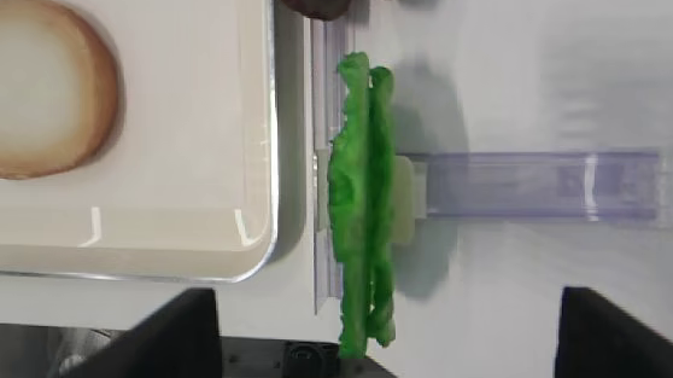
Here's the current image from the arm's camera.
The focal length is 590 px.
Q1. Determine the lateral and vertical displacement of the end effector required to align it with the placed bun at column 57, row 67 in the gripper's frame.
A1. left: 6.6 in; up: 0.9 in

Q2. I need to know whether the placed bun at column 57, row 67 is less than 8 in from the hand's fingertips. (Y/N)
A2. N

